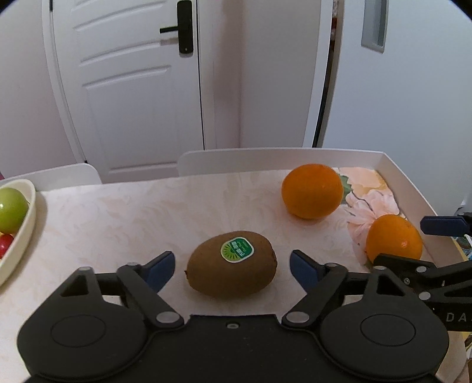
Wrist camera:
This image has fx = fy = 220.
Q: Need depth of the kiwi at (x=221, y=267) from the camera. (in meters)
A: 0.139 meters.
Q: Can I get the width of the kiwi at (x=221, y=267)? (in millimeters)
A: 65 millimeters.
